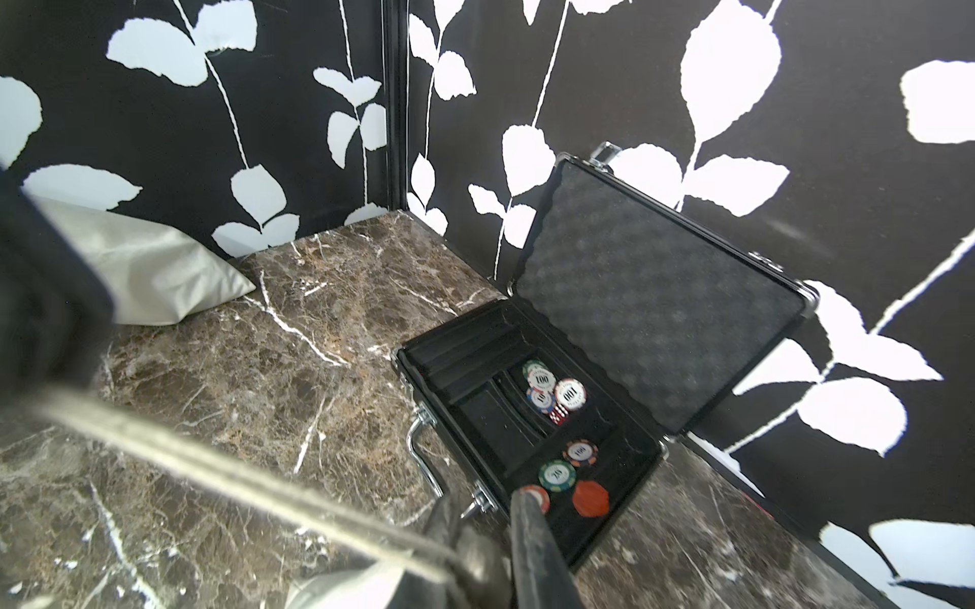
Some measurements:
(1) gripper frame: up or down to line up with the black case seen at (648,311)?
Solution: down
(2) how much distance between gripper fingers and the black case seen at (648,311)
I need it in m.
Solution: about 0.363 metres
